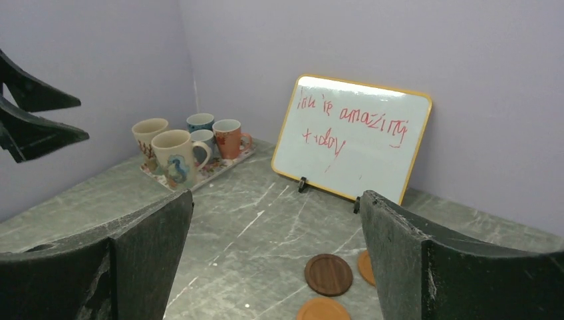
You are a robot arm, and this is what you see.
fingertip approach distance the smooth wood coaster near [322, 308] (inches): 1.6
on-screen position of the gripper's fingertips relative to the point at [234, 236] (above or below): above
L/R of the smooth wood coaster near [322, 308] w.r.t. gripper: right
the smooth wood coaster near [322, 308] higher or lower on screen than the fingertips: lower
